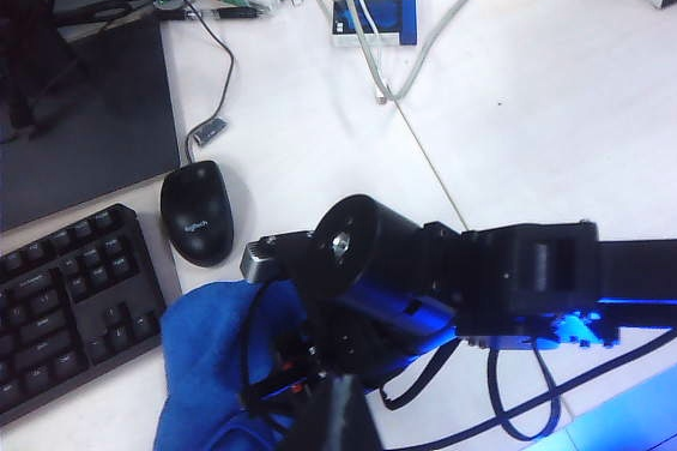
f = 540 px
How far is the bright blue terry rag from me, looking through this camera in inches? No need to be exact. Format: JSON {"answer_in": 13}
Actual length of the dark mouse, please. In inches, please. No need to be exact. Format: JSON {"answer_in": 4}
i need the depth for the black keyboard
In inches, please. No need to be exact. Format: JSON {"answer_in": 19}
